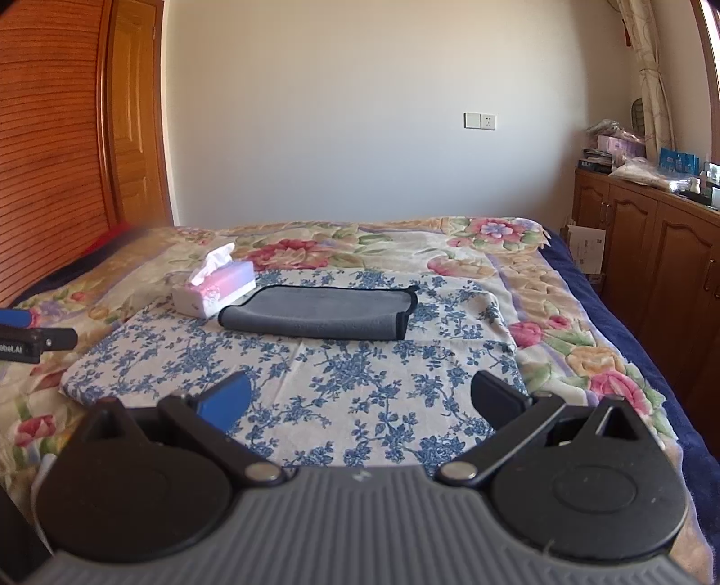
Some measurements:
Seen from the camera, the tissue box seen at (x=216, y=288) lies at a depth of 21.1 in.
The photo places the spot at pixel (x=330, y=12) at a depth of 50.9 in.
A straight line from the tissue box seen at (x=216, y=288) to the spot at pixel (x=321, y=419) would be 13.0 in long.
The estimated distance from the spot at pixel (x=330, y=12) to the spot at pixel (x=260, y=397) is 73.8 in.
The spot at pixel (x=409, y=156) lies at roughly 63.3 in from the camera.
